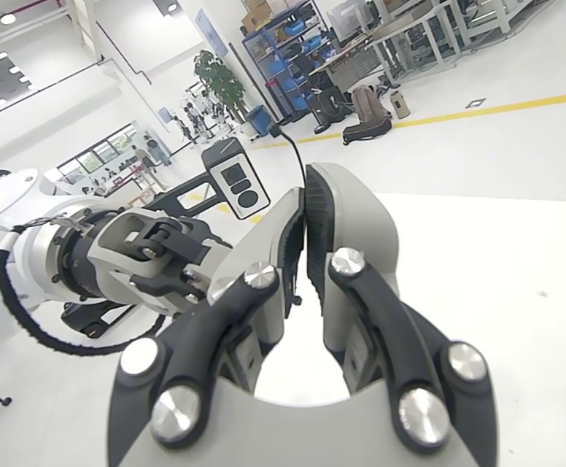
- camera distance difference point [73, 24] vs point [267, 257]: 20.8 feet
- point [126, 53] z distance from camera: 20.8 feet
- distance camera to point [150, 101]: 21.5 feet
